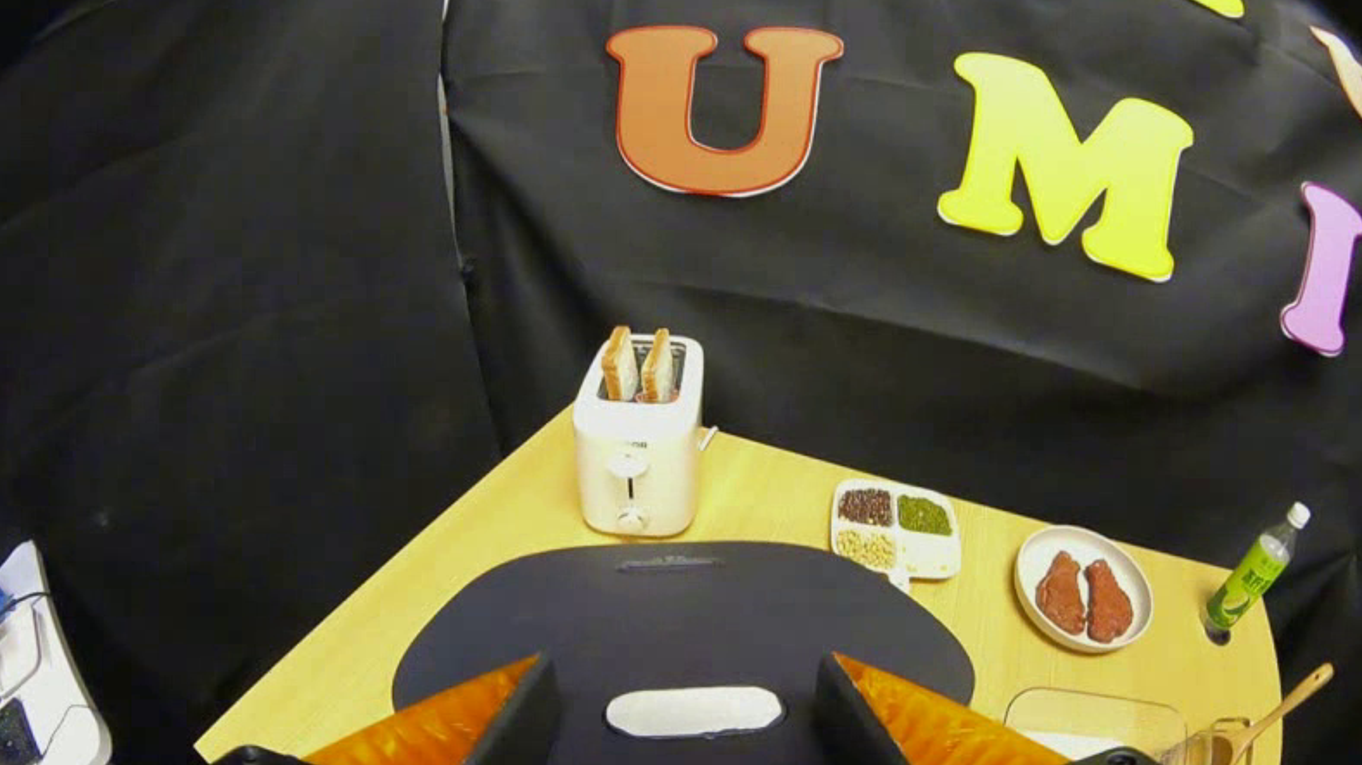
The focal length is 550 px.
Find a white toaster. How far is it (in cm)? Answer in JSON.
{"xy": [638, 451], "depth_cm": 47.1}
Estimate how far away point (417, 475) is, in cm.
92.0
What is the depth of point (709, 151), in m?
0.64
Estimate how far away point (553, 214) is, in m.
0.74
